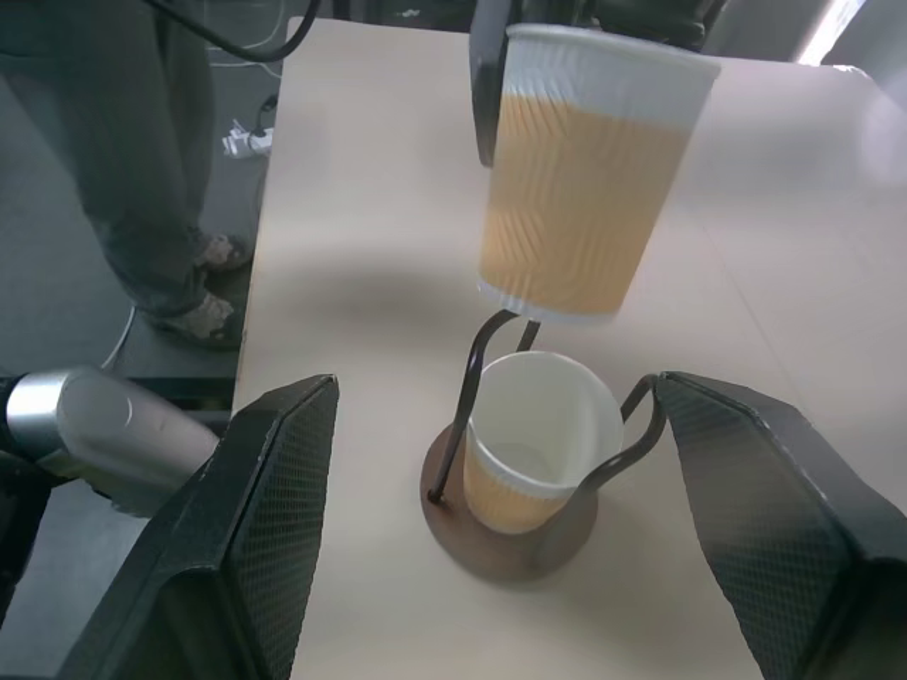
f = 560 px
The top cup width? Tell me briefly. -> Probably around 5.5 cm.
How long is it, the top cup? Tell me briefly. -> Best guess, 8.6 cm.
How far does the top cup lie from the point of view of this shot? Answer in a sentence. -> The camera is 15.2 cm from the top cup.
